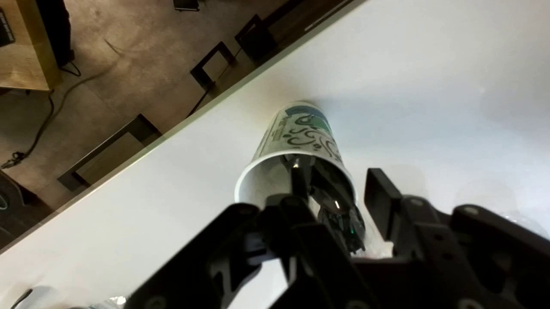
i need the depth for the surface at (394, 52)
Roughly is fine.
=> 11 in from the camera.
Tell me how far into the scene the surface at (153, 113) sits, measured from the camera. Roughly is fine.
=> It's roughly 54 in from the lens.
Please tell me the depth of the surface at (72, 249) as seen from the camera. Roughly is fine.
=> I'd say 18 in.
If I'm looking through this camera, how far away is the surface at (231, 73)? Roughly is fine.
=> Looks like 20 in.
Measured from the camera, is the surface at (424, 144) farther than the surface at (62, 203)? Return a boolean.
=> False
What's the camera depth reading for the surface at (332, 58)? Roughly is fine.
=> The depth is 11 in.
